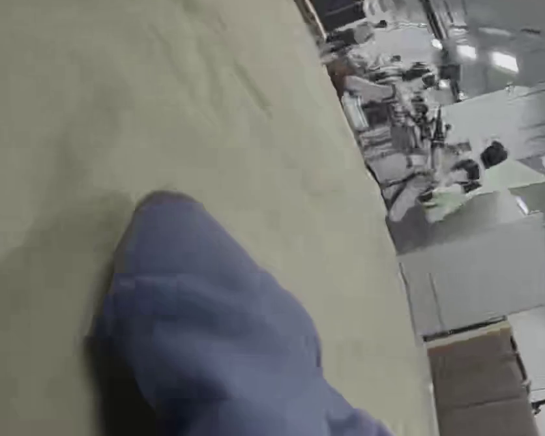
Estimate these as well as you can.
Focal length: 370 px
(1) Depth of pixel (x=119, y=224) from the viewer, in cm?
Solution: 12.8 centimeters, roughly.
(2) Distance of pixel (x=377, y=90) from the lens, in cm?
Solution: Approximately 355.6 centimeters.
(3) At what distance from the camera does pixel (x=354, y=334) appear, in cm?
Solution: Roughly 35.3 centimeters from the viewpoint.
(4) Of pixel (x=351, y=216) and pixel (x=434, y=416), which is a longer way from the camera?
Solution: Pixel (x=434, y=416) sits farther back.
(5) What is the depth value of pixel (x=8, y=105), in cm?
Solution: 9.2 centimeters, roughly.
